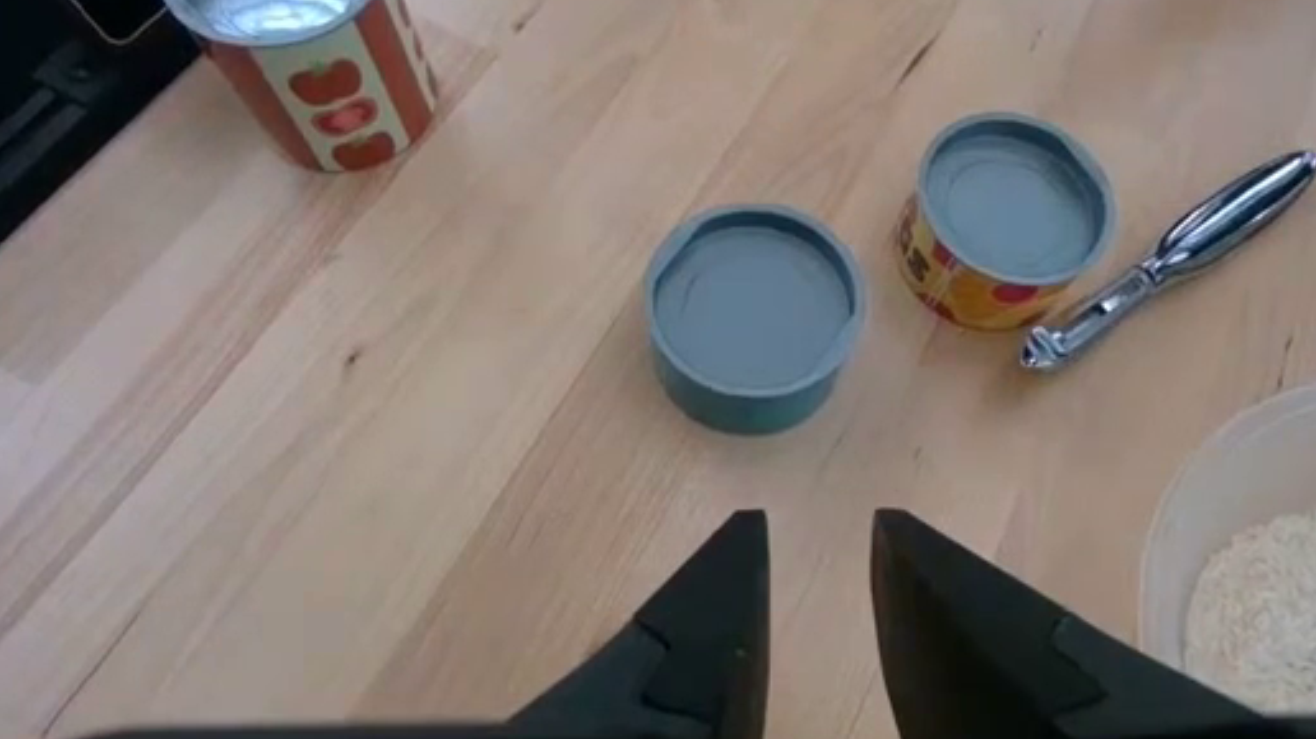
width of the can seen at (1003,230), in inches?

2.3 inches

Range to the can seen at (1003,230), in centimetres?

26.0 centimetres

